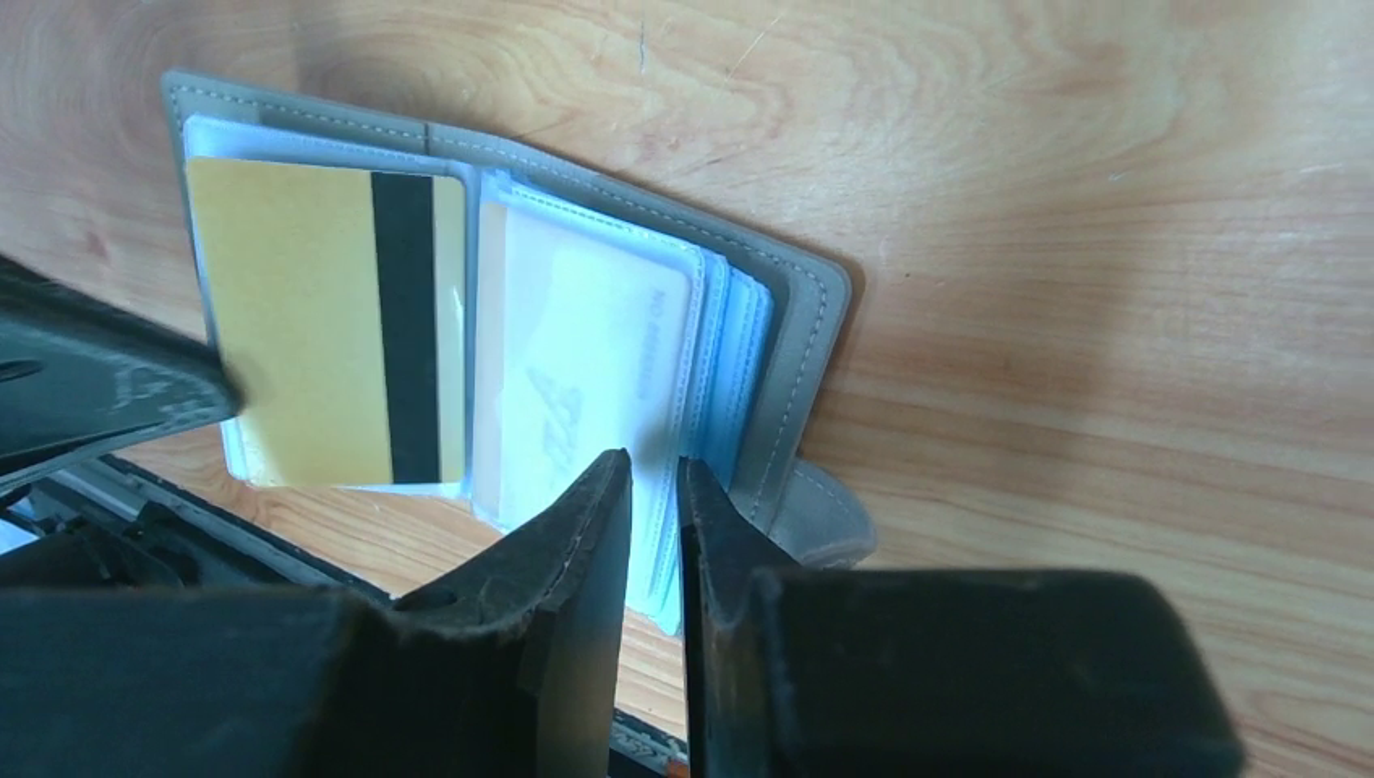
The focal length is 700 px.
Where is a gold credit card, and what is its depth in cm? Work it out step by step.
Location: (326, 242)
Opposite edges: (213, 321), (462, 321)
Apparent size = 462 - 213 = 249 px
Actual size ≈ 5.5 cm
Depth = focal length * actual size / apparent size = 700 * 5.5 / 249 = 15.5 cm
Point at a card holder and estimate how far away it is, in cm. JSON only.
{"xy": [804, 279], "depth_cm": 12.8}
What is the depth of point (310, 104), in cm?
15.2
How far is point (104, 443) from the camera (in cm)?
15.8
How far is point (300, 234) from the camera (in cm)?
15.1
